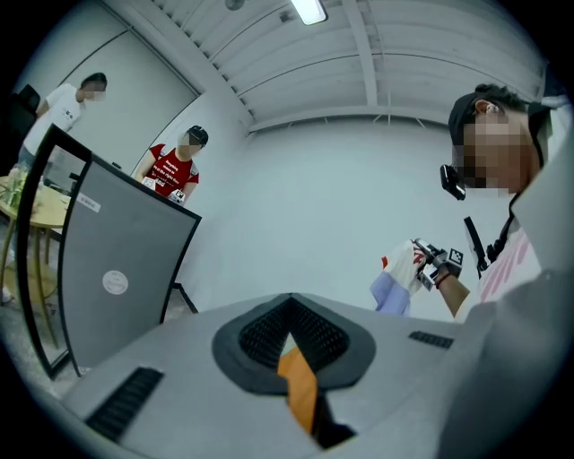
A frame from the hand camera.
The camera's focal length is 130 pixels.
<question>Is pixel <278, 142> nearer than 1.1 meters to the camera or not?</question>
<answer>No</answer>
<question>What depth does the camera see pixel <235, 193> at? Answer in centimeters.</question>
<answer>154.7 centimeters</answer>
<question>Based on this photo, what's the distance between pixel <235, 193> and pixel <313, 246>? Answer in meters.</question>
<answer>1.166 meters</answer>
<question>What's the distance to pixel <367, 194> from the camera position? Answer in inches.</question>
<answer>34.1 inches</answer>
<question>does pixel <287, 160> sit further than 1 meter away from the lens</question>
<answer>Yes</answer>
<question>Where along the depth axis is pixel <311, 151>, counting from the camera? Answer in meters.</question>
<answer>1.262 meters</answer>
